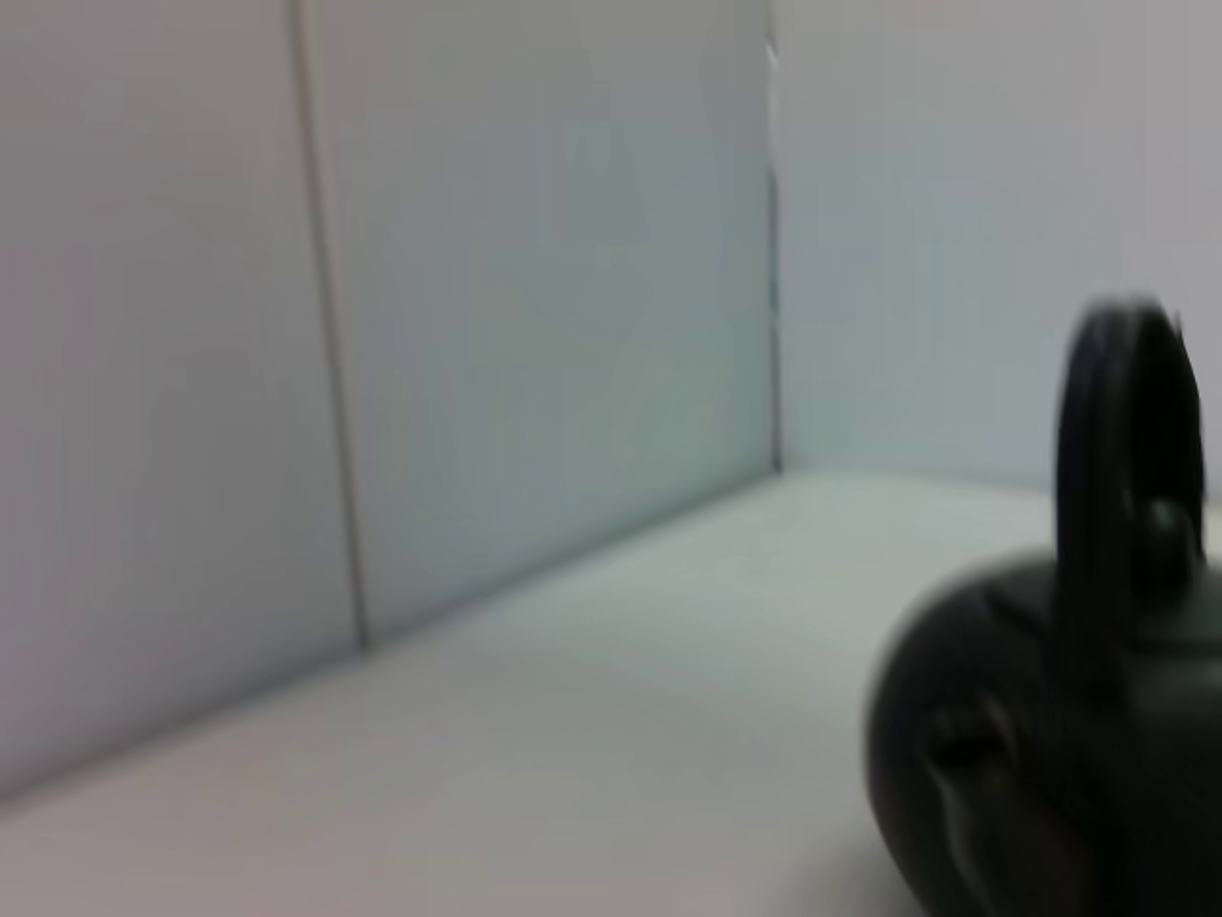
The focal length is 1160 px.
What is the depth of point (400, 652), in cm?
52.4
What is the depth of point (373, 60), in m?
0.50
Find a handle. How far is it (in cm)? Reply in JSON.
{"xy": [1131, 463], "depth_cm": 25.3}
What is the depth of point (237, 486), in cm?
46.4
